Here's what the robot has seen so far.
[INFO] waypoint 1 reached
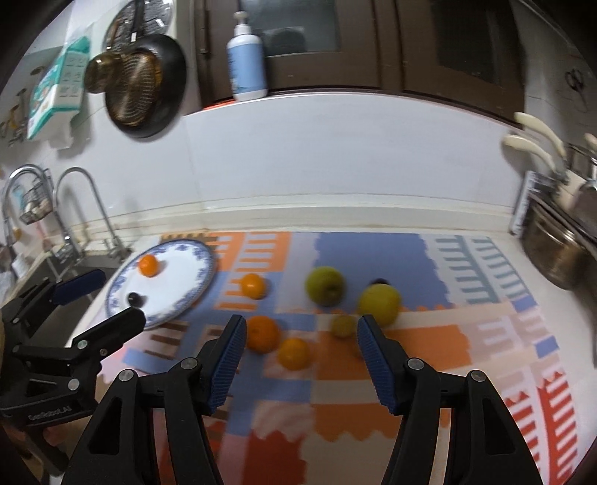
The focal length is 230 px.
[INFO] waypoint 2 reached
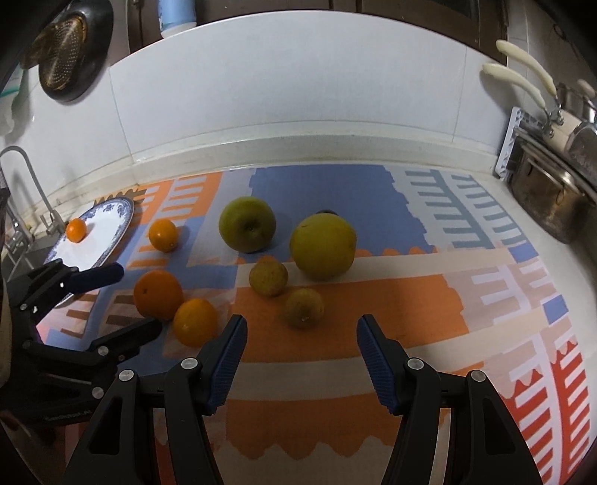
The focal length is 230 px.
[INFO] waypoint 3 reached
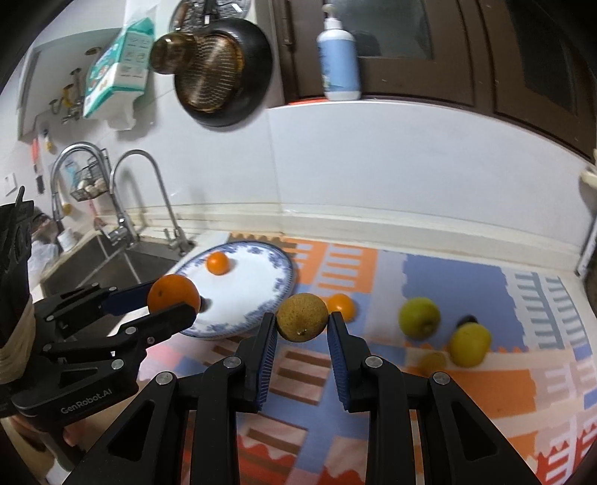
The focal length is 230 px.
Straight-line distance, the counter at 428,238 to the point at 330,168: 0.21 metres.
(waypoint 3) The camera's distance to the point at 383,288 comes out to 0.31 metres.
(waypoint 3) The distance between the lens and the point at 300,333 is 0.11 metres.
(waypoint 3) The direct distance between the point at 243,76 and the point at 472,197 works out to 0.42 metres.
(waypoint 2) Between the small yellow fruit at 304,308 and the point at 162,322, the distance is 0.11 metres.
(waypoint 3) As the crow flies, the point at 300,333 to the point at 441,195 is 0.34 metres.
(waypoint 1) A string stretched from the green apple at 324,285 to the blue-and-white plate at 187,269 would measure 0.24 metres.
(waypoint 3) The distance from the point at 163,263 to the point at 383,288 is 0.46 metres.
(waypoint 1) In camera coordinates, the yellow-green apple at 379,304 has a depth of 0.23 metres.
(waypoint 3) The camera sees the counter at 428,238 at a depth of 0.35 metres.
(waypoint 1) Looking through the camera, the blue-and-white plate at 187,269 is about 0.35 metres away.
